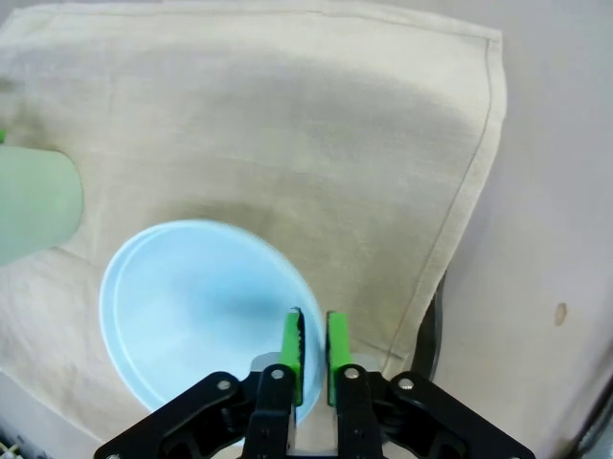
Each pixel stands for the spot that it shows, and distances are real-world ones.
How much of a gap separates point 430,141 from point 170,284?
14.5 centimetres

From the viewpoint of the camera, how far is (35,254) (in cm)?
21.2

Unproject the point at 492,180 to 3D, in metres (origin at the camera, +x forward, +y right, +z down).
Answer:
(0.171, 0.102, -0.031)

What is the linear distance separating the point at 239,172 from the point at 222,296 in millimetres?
65

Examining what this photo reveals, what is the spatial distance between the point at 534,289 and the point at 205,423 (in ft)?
0.62

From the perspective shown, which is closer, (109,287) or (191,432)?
(191,432)

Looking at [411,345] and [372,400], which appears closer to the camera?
[372,400]

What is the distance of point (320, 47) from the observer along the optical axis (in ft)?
0.54

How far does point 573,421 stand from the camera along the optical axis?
18.7 cm

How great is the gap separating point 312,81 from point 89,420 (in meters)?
0.29

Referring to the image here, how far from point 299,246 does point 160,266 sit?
0.07 meters

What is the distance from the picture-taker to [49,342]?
0.727 feet

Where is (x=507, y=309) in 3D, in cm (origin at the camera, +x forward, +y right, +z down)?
(18.2, 11.9, 4.3)

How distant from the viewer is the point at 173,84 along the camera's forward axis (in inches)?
6.85

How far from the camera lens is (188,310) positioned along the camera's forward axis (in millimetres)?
170

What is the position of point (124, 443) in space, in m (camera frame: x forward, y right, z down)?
(0.069, -0.046, 0.052)

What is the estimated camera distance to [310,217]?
0.574 ft

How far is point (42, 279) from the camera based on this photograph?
0.703 ft

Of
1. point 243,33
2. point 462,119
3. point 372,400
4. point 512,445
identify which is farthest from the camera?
point 243,33

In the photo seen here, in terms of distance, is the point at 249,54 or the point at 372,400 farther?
the point at 249,54

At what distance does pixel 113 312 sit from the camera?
164 mm

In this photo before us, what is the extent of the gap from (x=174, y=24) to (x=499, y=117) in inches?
7.41

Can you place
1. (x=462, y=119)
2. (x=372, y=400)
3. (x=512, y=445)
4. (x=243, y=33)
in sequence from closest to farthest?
(x=512, y=445) → (x=372, y=400) → (x=462, y=119) → (x=243, y=33)
